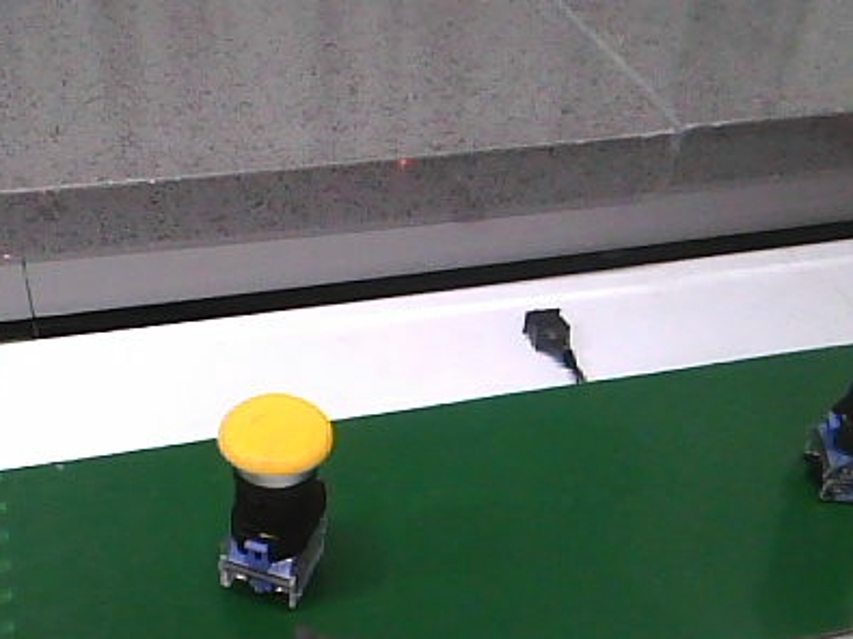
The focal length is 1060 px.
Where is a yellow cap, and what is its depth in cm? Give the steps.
Location: (277, 432)
Endpoints: (219, 433), (331, 433)
Apparent size = 331 - 219 = 112 px
Actual size ≈ 3.6 cm
Depth = focal length · actual size / apparent size = 1060 · 3.6 / 112 = 34.1 cm
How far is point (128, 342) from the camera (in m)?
0.613
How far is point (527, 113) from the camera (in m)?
0.612
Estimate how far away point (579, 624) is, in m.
0.381
